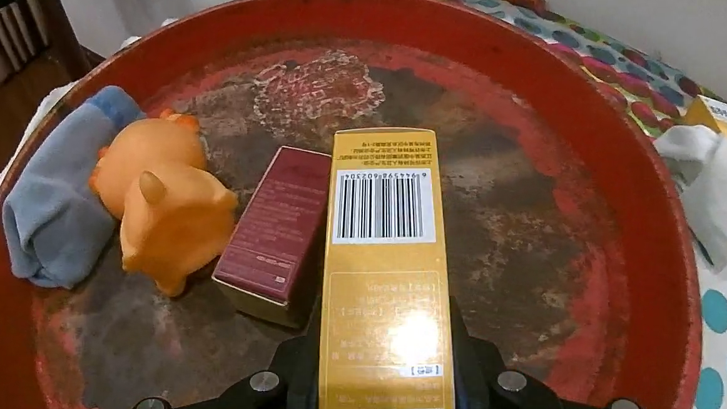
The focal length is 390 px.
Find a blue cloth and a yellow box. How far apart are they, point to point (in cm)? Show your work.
Blue cloth: pixel (58, 227), depth ~ 11.8 cm
Yellow box: pixel (385, 391), depth ~ 7.6 cm
Offset across the image ~ 14.1 cm
Depth offset = 11.8 - 7.6 = 4.2 cm
Distance = sqrt(offset across the image**2 + depth offset**2) = sqrt(14.1**2 + 4.2**2) = 14.7 cm
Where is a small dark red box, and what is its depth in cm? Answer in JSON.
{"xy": [266, 272], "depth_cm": 11.8}
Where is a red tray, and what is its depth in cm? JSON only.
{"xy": [569, 244], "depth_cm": 16.2}
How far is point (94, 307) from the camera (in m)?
0.13
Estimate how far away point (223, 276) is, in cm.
11.6
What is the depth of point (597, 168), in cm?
17.9
